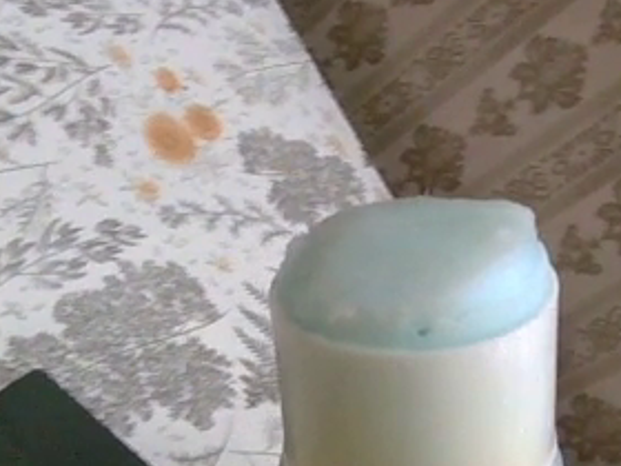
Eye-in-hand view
does the uncapped glue stick near column 415, row 431 exceed 9 cm in distance from the camera
Reply YES or NO.
NO

Please tell me the depth of the spot at pixel column 537, row 327 as seen from the camera.
Somewhere near 6.6 cm.

From this vantage point, how far off is the spot at pixel column 242, row 365?
Approximately 53.6 cm.

